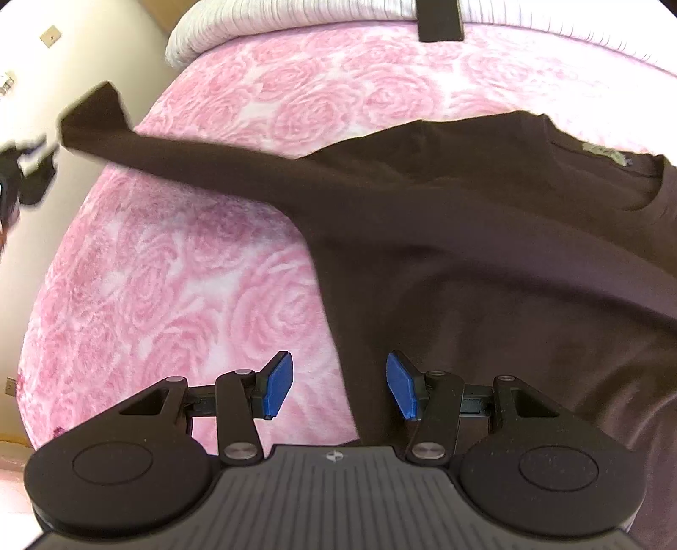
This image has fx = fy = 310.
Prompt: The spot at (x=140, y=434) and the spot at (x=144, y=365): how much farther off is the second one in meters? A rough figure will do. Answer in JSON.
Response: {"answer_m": 0.23}

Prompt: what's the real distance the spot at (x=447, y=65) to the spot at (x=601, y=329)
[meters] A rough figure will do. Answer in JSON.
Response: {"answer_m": 0.37}

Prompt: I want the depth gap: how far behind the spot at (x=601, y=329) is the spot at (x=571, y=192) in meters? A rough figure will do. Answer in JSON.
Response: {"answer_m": 0.04}

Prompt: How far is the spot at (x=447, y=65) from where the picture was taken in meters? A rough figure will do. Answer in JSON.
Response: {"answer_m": 0.33}

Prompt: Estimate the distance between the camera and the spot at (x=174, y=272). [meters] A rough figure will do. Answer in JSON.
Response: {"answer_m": 0.33}

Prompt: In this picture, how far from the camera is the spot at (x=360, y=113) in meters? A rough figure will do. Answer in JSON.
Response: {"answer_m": 0.34}

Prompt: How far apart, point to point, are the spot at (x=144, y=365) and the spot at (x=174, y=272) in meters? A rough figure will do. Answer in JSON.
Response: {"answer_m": 0.11}

